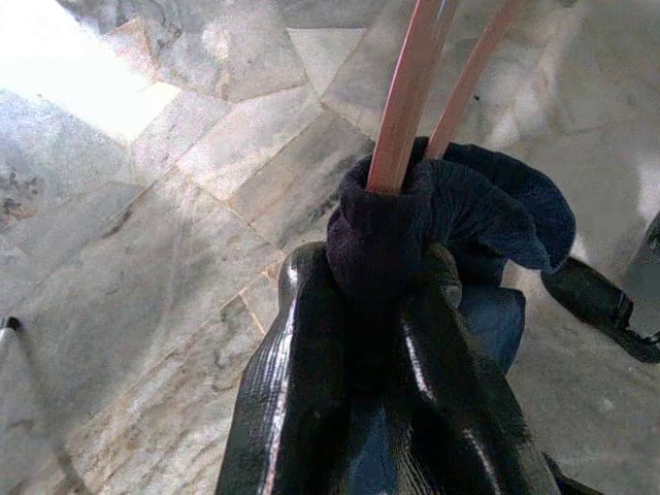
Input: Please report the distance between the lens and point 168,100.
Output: Around 35.9 in.
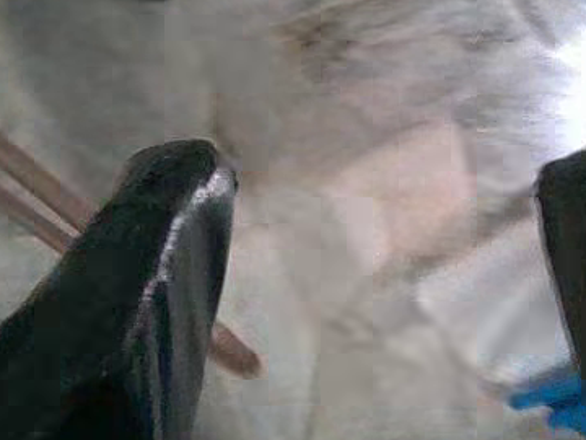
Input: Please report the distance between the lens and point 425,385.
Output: Around 39.5 in.
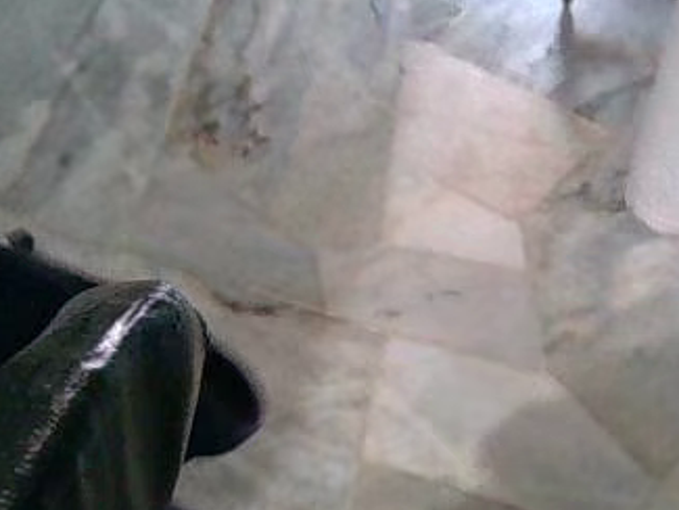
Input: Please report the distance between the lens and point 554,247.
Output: Around 38.4 in.
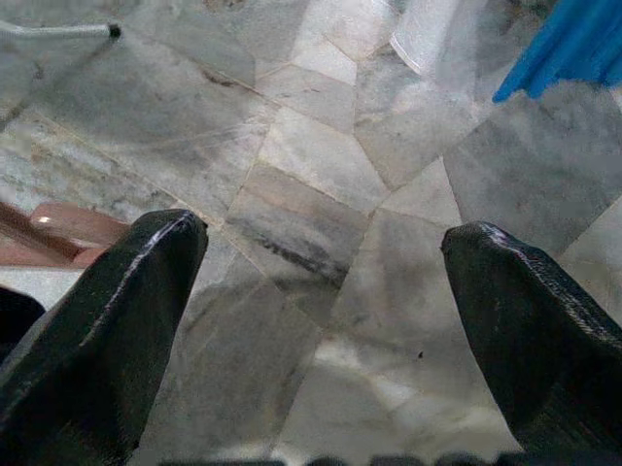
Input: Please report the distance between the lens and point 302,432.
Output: Around 25.9 in.
